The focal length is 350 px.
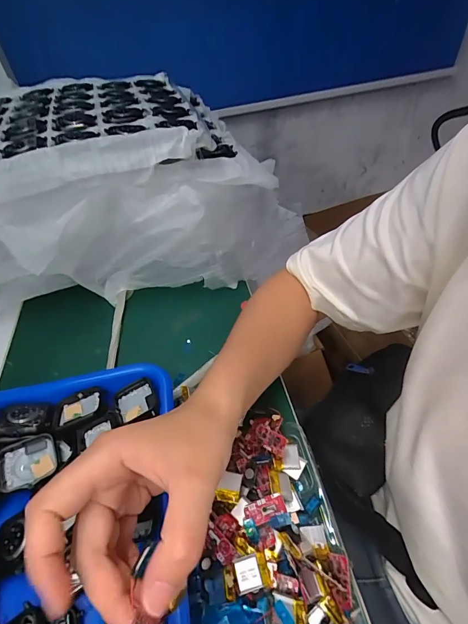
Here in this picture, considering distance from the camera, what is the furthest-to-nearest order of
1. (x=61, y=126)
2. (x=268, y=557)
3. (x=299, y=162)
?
1. (x=299, y=162)
2. (x=61, y=126)
3. (x=268, y=557)

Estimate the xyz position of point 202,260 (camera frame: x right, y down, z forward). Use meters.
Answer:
(-0.037, -0.061, 0.410)

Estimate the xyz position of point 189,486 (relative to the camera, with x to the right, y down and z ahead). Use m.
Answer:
(-0.022, 0.086, 0.173)

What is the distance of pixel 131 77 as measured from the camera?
1.545 feet

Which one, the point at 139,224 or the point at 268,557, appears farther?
the point at 139,224

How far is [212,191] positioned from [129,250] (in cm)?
11.9

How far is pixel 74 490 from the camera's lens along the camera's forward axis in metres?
0.166

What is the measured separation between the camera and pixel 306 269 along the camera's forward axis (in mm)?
341

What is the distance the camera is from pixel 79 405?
1.035ft

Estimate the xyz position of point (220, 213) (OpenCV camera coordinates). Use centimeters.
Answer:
(-1.6, -11.2, 39.9)

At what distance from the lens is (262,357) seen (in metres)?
0.294

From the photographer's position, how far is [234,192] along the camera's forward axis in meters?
0.400

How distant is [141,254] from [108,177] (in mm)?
91

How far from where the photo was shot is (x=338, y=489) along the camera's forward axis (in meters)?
0.360

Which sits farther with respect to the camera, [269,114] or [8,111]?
[269,114]

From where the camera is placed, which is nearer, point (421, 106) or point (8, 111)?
point (8, 111)

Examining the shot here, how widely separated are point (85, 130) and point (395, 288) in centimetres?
34.8

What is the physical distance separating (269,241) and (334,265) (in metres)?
0.153

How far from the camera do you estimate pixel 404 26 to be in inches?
30.42

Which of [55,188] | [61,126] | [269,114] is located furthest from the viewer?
[269,114]

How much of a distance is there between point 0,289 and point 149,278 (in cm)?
18.1

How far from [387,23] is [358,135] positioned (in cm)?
48.4

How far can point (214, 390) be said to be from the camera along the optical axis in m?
0.242
